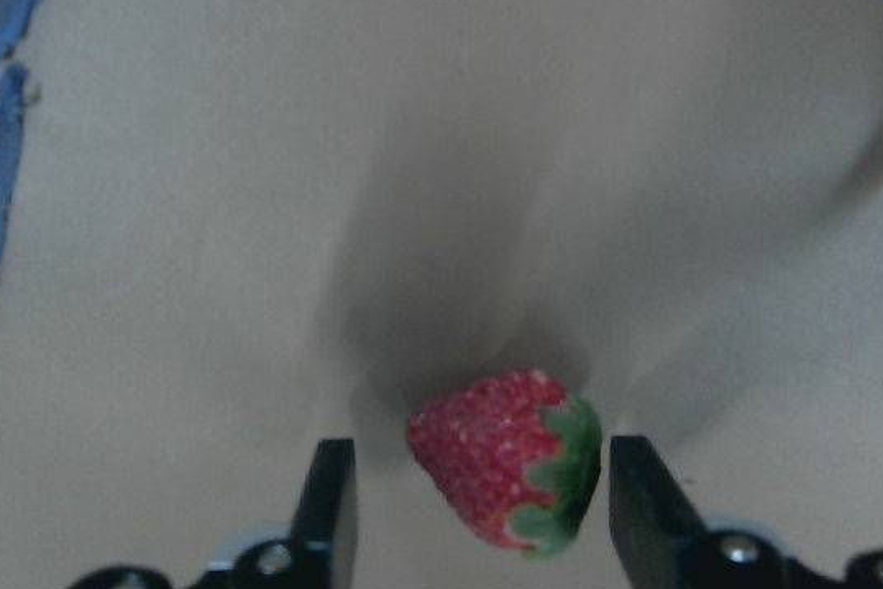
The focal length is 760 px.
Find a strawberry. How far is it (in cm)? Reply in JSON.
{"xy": [507, 445], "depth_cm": 13.1}
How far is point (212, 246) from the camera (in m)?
0.138
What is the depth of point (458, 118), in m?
0.129
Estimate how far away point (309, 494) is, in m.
0.126
